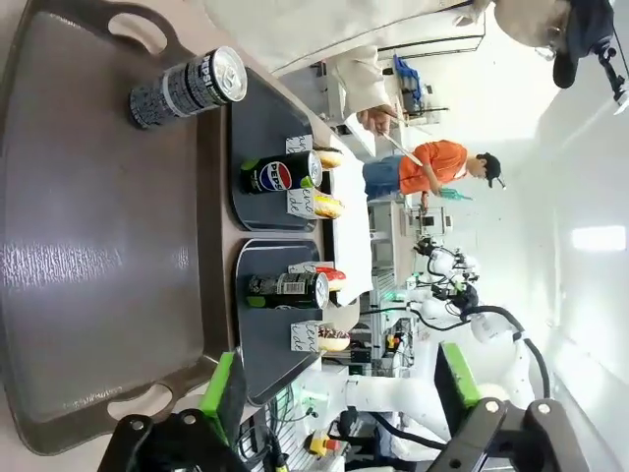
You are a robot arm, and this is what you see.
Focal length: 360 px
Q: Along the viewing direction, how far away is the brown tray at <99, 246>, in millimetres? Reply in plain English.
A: I'd say 276 mm.
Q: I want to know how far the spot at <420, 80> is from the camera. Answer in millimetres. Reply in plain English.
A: Around 3965 mm.
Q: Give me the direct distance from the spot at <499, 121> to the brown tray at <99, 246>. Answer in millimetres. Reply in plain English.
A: They're about 4539 mm apart.
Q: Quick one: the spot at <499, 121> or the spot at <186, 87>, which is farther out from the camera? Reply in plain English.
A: Looks like the spot at <499, 121>.
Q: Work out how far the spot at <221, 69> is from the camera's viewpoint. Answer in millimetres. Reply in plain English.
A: I'd estimate 269 mm.
